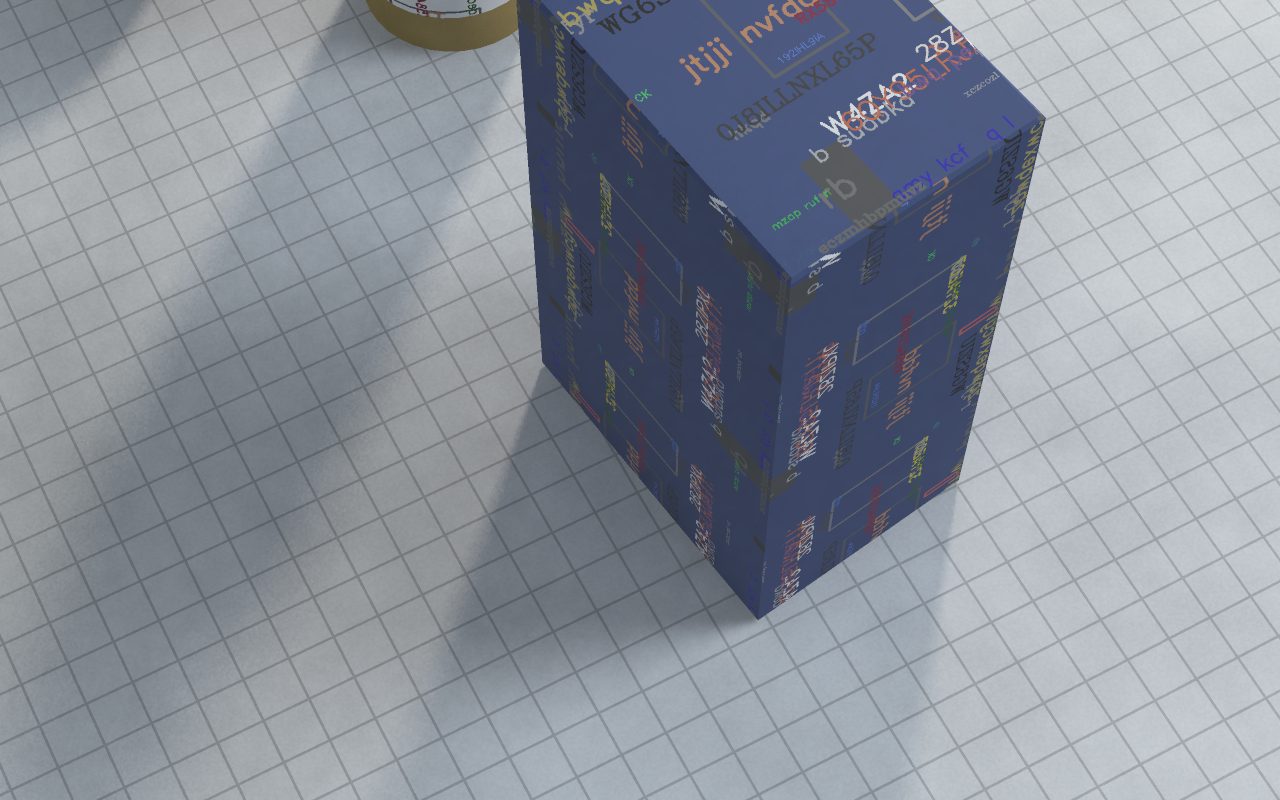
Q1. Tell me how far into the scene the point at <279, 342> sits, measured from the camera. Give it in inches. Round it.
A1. 26

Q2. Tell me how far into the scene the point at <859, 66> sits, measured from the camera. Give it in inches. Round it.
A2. 20

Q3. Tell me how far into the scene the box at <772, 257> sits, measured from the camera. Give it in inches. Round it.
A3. 19

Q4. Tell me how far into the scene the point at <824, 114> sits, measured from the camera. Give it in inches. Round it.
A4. 19

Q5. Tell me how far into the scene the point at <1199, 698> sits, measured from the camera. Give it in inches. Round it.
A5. 24

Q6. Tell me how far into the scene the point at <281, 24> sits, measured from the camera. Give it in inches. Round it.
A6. 27

